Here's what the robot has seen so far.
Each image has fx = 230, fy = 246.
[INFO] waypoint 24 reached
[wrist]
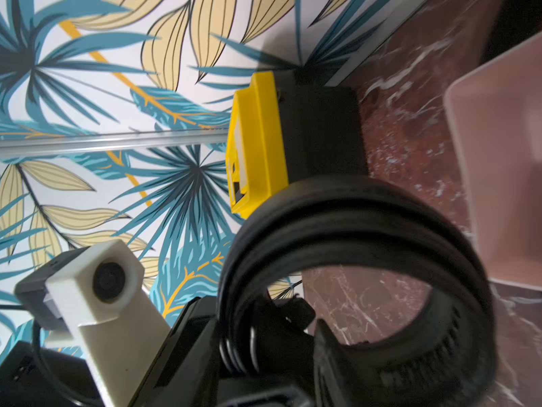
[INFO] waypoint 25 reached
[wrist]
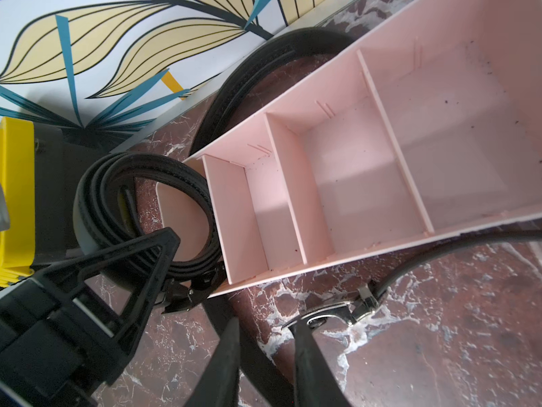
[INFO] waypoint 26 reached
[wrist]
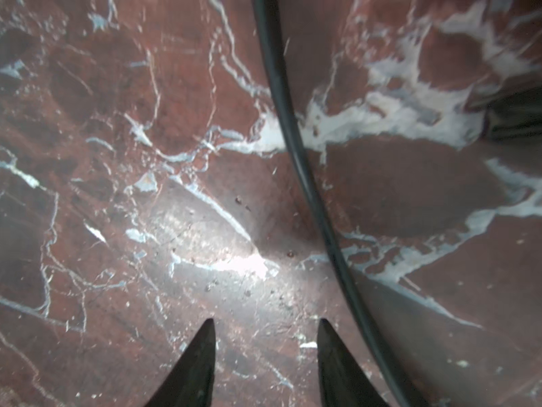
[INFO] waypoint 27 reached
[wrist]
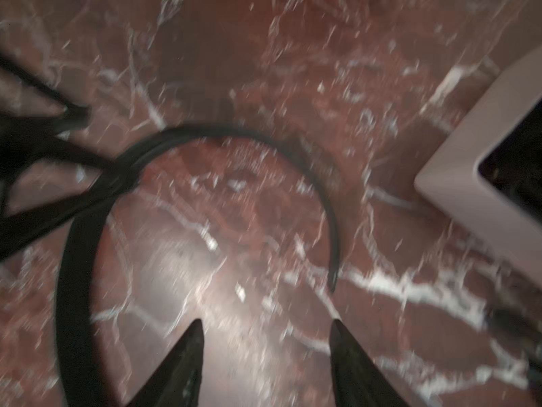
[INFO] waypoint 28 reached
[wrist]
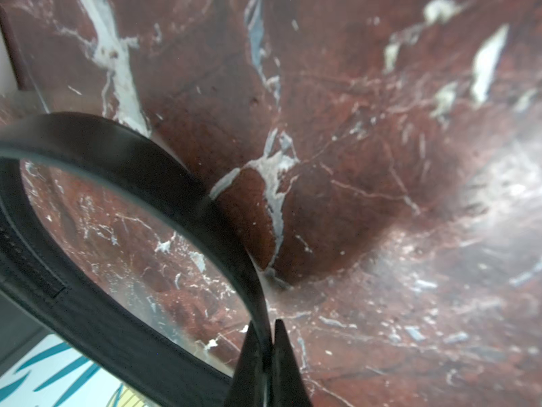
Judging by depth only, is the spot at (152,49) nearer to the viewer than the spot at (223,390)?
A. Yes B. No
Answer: A
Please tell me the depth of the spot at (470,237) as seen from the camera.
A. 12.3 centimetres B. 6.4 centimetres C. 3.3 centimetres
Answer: B
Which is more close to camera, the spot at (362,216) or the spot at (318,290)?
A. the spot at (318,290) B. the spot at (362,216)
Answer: B
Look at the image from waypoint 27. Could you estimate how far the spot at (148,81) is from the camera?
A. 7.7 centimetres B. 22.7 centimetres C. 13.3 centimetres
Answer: B
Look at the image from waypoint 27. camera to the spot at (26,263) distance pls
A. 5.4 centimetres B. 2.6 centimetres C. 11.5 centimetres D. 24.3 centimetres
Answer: D
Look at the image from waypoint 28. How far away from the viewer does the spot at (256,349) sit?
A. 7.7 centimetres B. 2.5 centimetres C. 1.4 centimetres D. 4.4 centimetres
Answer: A
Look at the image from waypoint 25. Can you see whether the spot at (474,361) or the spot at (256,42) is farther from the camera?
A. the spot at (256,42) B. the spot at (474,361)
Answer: A
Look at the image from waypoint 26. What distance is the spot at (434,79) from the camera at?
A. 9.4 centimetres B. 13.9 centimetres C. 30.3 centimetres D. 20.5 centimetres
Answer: A
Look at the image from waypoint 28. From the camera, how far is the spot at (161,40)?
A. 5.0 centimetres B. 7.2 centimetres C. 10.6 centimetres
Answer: B
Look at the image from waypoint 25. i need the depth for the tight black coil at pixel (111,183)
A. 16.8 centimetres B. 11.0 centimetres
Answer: A
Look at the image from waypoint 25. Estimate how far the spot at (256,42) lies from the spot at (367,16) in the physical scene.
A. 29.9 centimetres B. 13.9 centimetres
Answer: B
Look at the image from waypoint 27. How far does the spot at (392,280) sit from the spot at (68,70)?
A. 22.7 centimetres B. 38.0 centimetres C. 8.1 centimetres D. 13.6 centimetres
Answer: B
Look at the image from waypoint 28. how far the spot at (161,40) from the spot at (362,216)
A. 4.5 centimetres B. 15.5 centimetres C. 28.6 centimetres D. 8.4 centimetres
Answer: D
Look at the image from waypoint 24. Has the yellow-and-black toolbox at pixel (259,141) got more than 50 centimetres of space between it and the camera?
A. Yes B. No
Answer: B
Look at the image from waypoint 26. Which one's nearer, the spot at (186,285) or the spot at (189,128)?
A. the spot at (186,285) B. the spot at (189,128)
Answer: B
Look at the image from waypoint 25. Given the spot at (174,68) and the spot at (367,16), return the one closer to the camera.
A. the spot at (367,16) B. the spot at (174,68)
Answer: A
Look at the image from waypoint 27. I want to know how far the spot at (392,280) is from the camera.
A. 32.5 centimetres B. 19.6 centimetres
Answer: B
